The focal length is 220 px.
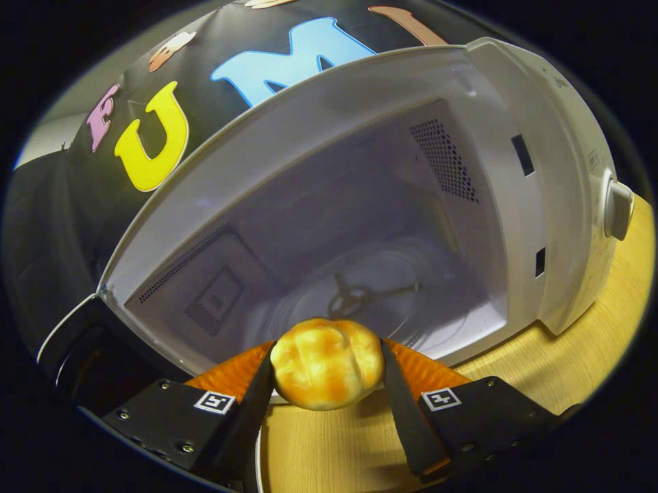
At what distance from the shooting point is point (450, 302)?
0.176 m

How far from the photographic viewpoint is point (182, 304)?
194 millimetres

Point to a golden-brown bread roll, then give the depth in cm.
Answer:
[326,363], 9.7 cm

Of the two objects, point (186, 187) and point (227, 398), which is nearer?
point (227, 398)

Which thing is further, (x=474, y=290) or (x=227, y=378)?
(x=474, y=290)

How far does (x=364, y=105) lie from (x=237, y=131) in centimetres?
5.4

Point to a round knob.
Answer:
[617, 209]

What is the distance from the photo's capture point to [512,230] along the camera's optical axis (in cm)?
9.0

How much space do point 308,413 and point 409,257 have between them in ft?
0.791

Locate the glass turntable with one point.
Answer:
[378, 298]

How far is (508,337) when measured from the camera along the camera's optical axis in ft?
0.462

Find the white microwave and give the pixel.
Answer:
(559, 205)

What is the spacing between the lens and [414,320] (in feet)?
0.600

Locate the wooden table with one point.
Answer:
(576, 363)

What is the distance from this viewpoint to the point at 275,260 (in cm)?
36.2

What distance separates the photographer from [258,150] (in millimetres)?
84

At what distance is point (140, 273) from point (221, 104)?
462 millimetres

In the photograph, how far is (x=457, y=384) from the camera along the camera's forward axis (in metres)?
0.069

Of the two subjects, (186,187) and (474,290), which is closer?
(186,187)

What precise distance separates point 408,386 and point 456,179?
0.132m

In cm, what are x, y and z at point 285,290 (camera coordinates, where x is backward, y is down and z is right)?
(-35.4, 8.2, -7.1)

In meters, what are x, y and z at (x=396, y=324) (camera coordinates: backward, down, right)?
(-0.190, 0.083, 0.063)
